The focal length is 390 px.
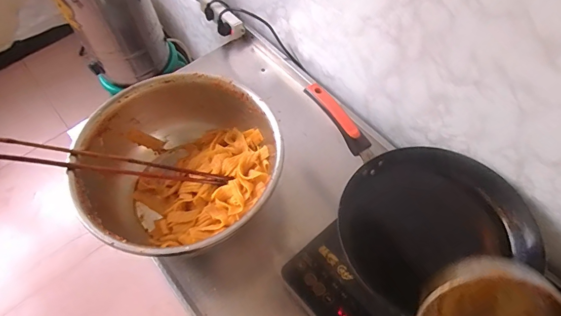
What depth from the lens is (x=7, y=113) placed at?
2.04 m

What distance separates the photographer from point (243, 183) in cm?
80.6

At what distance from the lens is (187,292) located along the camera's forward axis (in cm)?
76.8

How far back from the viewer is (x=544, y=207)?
0.67 m

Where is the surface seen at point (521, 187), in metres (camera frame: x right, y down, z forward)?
(0.419, 0.052, 0.671)

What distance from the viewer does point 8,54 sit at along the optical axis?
78.36 inches

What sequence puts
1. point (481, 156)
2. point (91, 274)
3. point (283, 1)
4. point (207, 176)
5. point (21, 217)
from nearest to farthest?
point (481, 156)
point (207, 176)
point (283, 1)
point (91, 274)
point (21, 217)

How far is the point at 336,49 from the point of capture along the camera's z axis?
884mm

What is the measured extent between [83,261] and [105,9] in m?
0.91

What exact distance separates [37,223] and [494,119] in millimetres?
1765

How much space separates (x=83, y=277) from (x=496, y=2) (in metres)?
1.51

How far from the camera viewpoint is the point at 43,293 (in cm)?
141.1

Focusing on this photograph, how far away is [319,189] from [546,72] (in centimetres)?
48.1

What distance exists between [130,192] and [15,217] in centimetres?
117.0

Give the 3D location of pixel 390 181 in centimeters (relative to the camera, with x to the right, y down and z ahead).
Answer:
(22.3, 4.9, 78.4)

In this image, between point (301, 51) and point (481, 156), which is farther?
point (301, 51)

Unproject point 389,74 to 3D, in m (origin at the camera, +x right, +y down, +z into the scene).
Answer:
(0.221, -0.169, 0.778)

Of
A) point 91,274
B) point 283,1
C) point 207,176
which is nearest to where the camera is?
point 207,176

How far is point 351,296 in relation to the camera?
2.167ft

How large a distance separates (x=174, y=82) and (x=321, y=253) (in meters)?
0.47

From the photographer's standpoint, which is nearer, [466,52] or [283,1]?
[466,52]

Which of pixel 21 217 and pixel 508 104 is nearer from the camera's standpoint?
pixel 508 104

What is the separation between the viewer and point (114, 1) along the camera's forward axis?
46.79 inches
